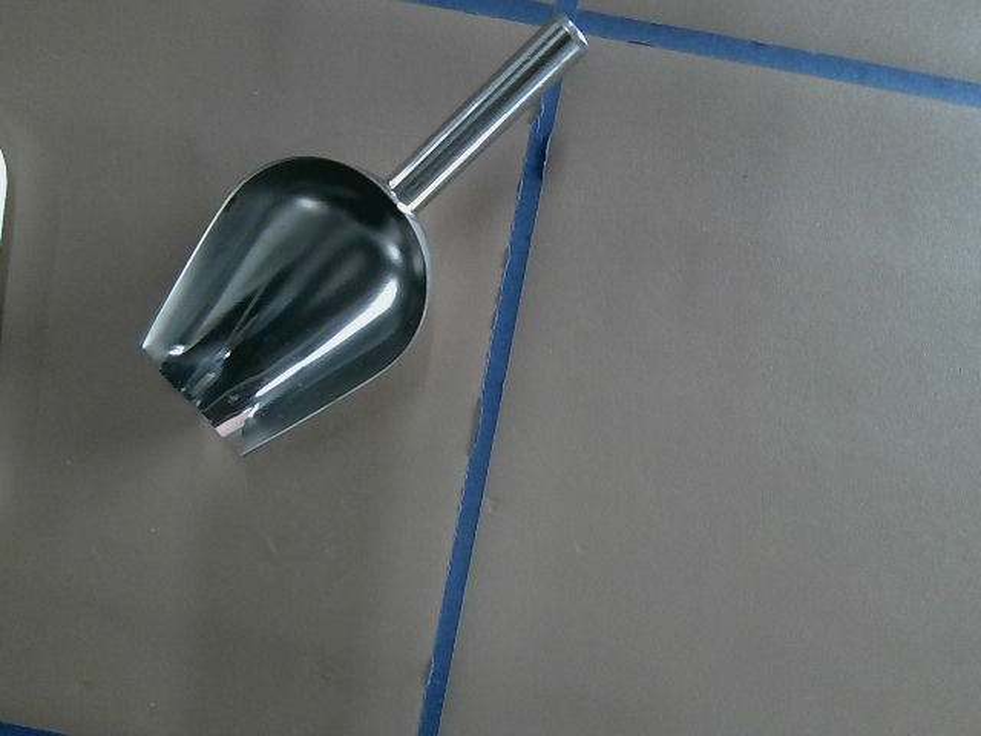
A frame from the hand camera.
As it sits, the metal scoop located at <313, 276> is 6 cm tall.
